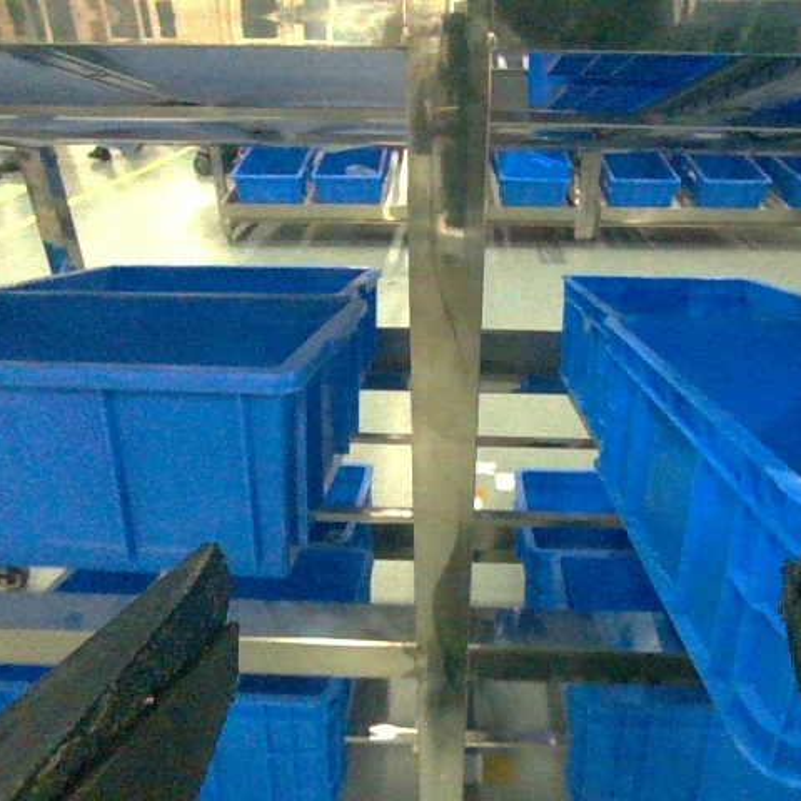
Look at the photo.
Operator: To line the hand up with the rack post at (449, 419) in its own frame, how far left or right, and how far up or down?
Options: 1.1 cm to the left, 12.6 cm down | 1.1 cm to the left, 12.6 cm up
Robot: 1.1 cm to the left, 12.6 cm down
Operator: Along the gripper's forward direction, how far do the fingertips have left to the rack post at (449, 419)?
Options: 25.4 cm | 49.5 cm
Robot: 25.4 cm
